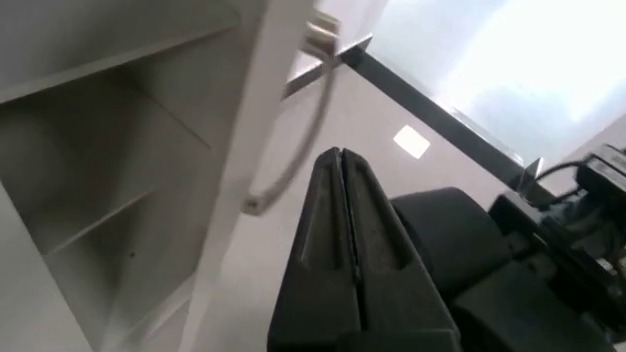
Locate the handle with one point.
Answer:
(315, 127)

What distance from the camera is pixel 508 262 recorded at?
0.30 meters

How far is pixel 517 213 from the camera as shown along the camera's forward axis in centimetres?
32.0

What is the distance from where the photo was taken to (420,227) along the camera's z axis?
0.28 m

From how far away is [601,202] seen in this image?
11.12 inches
